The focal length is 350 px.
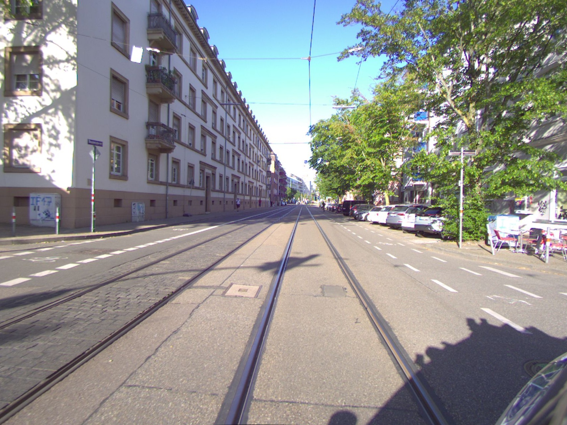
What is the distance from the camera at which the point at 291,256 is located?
9.60 metres

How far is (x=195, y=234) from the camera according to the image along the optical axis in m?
14.4

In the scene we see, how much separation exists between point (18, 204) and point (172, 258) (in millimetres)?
10715

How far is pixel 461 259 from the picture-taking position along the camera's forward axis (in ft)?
34.4

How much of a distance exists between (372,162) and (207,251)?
22657 mm

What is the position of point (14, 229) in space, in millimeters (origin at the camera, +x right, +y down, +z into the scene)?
(-9884, 595, 12208)

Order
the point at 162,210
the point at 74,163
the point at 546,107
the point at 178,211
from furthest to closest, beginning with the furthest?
the point at 178,211 > the point at 162,210 > the point at 74,163 > the point at 546,107

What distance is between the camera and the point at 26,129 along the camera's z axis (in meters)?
14.4

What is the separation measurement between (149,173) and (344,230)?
12.5 m

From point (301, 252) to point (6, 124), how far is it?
13922 mm

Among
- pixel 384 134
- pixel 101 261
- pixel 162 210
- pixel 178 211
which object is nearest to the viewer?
pixel 101 261

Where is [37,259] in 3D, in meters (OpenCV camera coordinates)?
(-5.62, 1.04, 7.64)

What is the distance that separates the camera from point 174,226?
735 inches

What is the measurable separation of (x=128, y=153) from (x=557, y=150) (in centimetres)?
2114

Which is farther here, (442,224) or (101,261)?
(442,224)

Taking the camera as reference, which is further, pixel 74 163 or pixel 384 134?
pixel 384 134

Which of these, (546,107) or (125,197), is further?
(125,197)

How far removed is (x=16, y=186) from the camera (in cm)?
1430

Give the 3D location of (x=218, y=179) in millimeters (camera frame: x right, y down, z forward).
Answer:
(-7261, -3581, 38935)

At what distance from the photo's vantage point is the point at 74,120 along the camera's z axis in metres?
14.1

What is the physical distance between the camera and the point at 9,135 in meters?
14.4

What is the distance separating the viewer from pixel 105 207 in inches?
649

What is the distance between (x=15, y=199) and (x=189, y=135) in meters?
16.1
